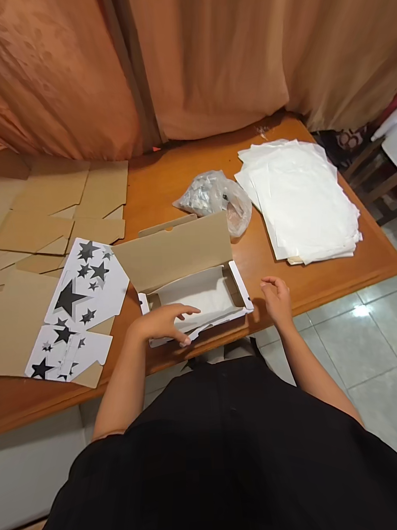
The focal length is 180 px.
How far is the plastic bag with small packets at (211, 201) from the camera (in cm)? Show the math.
Edge pixels: (189, 185), (250, 219)
Physical span ≈ 23.7 cm
Span in the image = √((250 − 189)² + (219 − 185)²) = 70 px
Depth = focal length × physical span ÷ span in the image = 180 × 23.7 ÷ 70 = 60.9 cm
